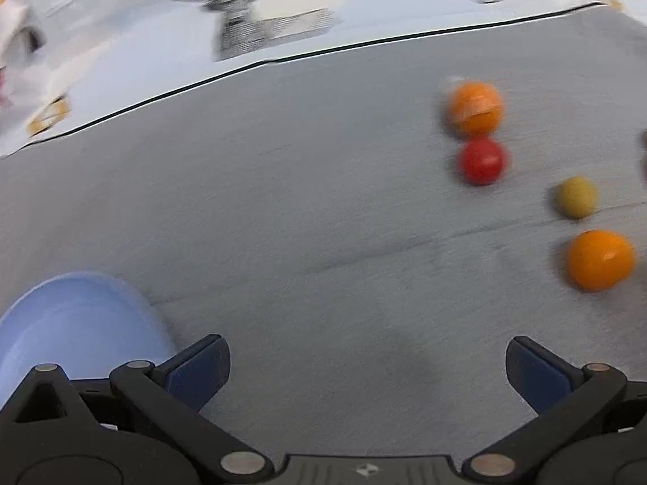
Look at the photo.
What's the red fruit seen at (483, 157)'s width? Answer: around 2.9 cm
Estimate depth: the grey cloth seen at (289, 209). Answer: around 27.2 cm
